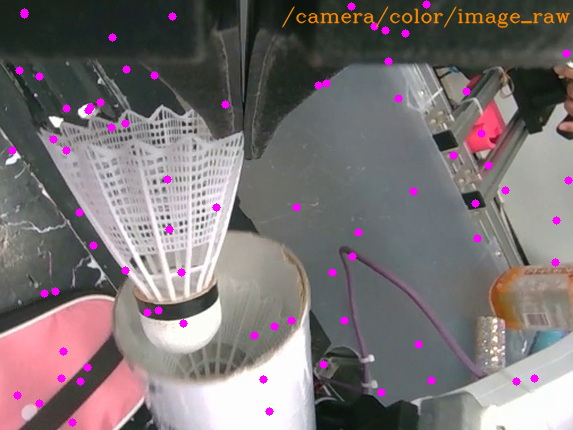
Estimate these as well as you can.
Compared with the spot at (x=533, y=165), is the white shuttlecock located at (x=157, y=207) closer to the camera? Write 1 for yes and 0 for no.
1

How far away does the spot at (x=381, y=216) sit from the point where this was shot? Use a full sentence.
The camera is separated from the spot at (x=381, y=216) by 64.8 centimeters.

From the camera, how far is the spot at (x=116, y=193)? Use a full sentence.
The spot at (x=116, y=193) appears at a camera distance of 12.6 centimeters.

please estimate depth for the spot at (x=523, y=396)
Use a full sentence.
The z-distance from the camera to the spot at (x=523, y=396) is 40.9 centimeters.

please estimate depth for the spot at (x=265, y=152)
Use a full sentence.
Relative to the camera, the spot at (x=265, y=152) sits at a depth of 52.4 centimeters.

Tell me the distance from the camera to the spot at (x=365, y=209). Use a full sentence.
The camera sees the spot at (x=365, y=209) at a depth of 63.0 centimeters.

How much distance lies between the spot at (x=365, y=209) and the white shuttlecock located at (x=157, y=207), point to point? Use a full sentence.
The 3D distance between the spot at (x=365, y=209) and the white shuttlecock located at (x=157, y=207) comes to 51.8 centimeters.

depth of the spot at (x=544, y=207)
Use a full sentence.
The camera's distance to the spot at (x=544, y=207) comes out to 235.0 centimeters.

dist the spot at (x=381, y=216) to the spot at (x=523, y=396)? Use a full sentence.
distance from the spot at (x=381, y=216) to the spot at (x=523, y=396) is roughly 28.7 centimeters

